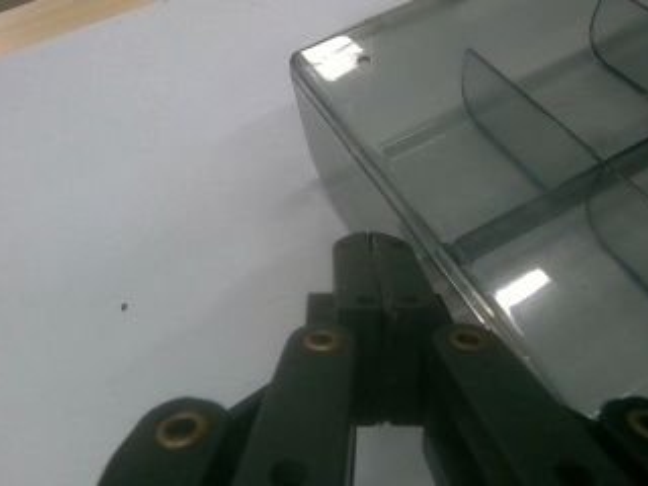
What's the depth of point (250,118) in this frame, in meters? Depth: 0.179 meters.
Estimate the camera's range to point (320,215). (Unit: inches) Point (320,215) sits about 5.9 inches away.
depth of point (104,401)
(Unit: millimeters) Roughly 125 millimeters from the viewpoint.
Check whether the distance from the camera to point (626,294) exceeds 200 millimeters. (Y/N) N
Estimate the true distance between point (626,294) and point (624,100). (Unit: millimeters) approx 83 millimeters
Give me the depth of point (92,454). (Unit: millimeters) Point (92,454) sits about 118 millimeters away.
